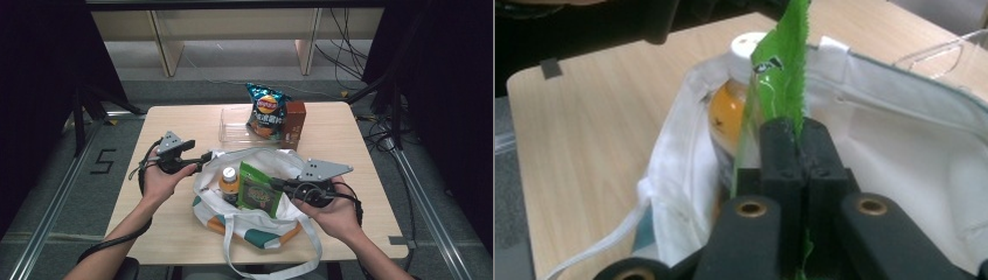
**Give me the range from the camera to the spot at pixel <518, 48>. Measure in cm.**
~116.1 cm.

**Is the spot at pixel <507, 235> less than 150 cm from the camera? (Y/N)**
Y.

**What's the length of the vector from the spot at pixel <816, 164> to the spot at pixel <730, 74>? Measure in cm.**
~12.9 cm.

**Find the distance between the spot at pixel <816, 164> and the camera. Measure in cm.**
~8.3 cm.

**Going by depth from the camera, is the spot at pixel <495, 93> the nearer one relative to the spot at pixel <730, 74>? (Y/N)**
N.

